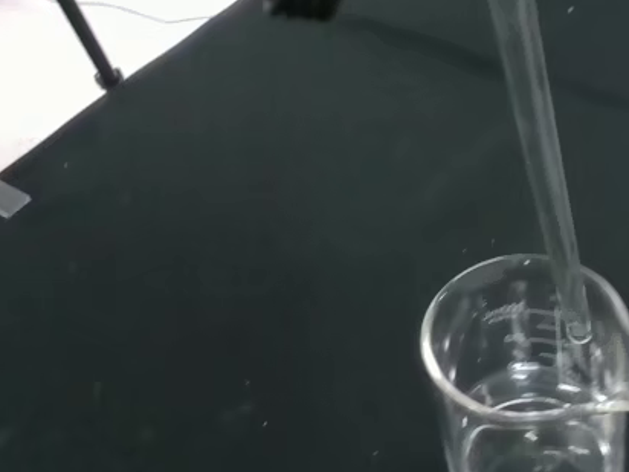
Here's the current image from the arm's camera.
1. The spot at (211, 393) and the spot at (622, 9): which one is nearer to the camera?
the spot at (211, 393)
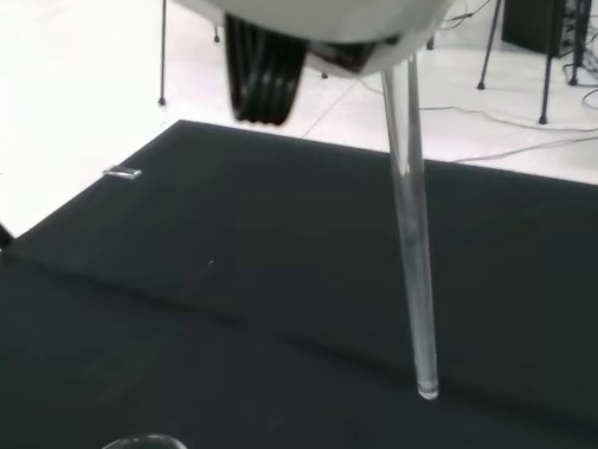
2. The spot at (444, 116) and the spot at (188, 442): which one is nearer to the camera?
the spot at (188, 442)
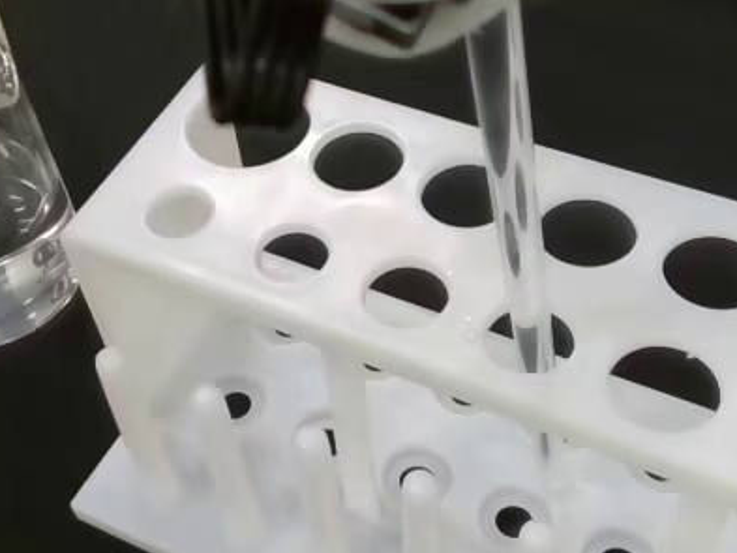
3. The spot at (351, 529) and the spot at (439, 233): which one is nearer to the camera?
the spot at (439, 233)
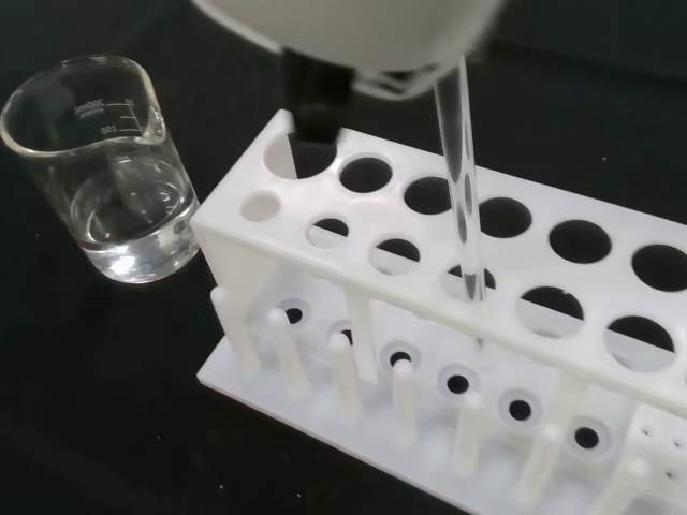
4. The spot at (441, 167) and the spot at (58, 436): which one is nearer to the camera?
the spot at (441, 167)
